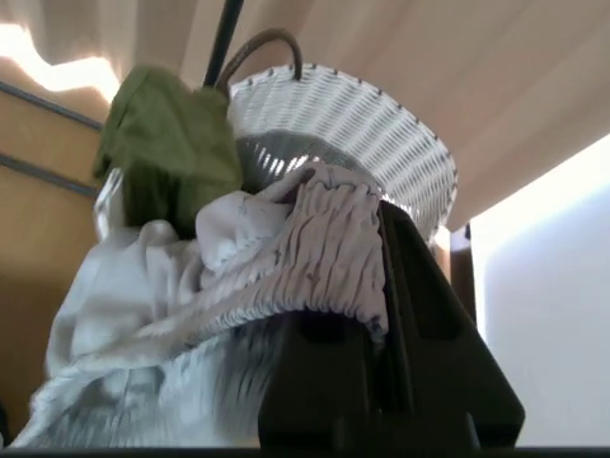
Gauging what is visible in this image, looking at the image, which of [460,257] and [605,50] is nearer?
[605,50]

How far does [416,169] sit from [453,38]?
292 mm

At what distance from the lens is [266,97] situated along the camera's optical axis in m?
0.59

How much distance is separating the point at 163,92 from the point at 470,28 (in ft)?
2.01

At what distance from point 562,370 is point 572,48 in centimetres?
61.7

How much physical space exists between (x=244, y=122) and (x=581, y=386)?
77.8 centimetres

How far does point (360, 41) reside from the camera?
819 mm

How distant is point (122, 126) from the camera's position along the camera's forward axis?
1.342ft

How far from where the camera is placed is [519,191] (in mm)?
1008

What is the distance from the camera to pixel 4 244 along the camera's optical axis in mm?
739

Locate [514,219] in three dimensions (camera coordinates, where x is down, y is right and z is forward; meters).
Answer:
(-0.024, 0.530, 1.011)

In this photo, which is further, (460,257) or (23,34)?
(460,257)

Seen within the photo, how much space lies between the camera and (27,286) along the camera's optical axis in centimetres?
72.9

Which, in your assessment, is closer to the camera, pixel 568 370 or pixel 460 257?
pixel 568 370

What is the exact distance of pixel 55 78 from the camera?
88.3cm

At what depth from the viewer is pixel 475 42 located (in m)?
0.76

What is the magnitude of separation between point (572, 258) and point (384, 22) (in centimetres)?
62.3

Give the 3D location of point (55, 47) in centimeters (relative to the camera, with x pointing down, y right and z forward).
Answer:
(-37.6, -51.7, 88.3)

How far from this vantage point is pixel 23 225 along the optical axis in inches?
29.97

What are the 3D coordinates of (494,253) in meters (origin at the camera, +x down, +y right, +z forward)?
(0.065, 0.492, 1.037)

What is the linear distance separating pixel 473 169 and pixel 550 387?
0.51 meters
